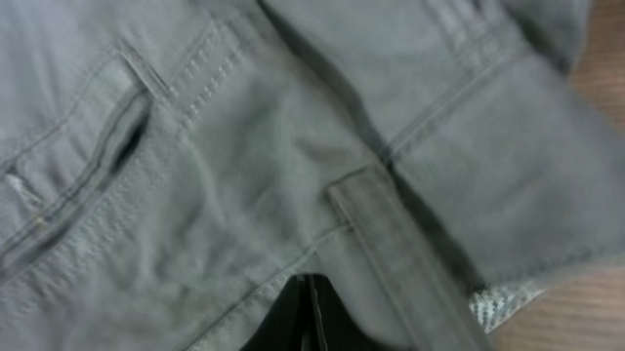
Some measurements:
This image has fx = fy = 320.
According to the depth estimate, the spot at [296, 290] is 8.0 cm from the camera.
